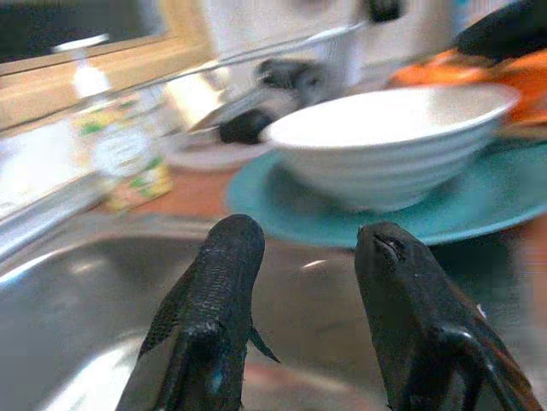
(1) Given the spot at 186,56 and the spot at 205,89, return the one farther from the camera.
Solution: It's the spot at 186,56.
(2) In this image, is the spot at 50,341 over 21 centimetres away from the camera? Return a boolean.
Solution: true
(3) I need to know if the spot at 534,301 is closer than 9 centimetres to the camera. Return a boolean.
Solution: false
